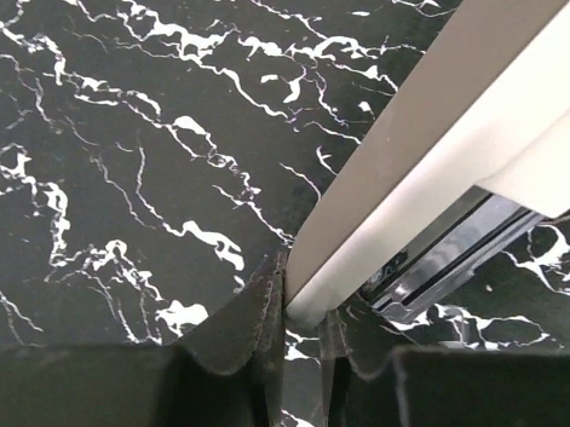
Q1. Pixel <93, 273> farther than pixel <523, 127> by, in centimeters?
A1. 27.9 centimetres

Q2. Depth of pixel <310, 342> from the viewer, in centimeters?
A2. 27.2 centimetres

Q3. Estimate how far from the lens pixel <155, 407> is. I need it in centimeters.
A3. 4.1 centimetres

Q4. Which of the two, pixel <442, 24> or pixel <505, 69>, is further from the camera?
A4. pixel <442, 24>

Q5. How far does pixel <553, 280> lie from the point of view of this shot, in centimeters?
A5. 22.6 centimetres

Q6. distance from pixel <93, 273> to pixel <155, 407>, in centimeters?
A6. 32.8 centimetres

